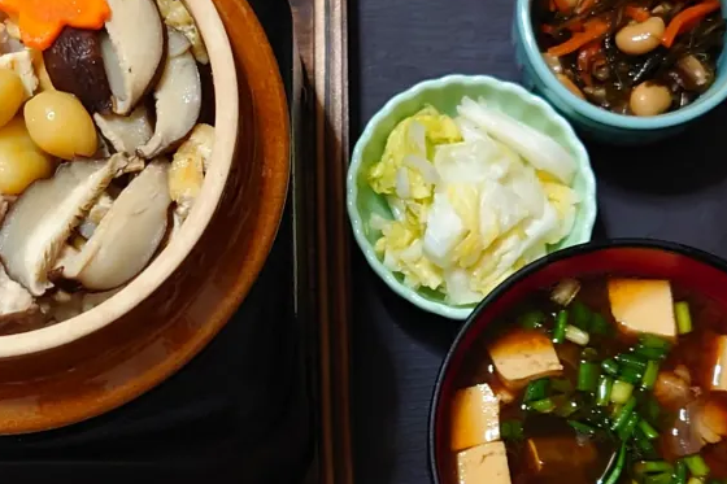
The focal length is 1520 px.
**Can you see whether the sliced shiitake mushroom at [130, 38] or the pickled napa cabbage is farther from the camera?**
The pickled napa cabbage.

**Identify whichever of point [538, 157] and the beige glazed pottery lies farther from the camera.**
Point [538, 157].

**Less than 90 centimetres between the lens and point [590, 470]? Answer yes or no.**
Yes.

